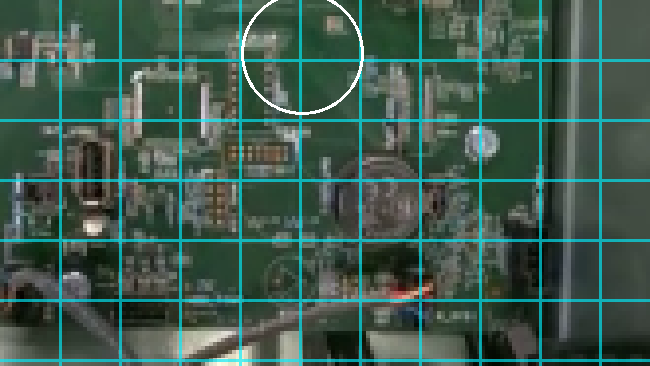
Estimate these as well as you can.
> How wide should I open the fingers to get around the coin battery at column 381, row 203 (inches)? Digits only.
0.9
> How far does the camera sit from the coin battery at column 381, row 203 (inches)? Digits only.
7.9
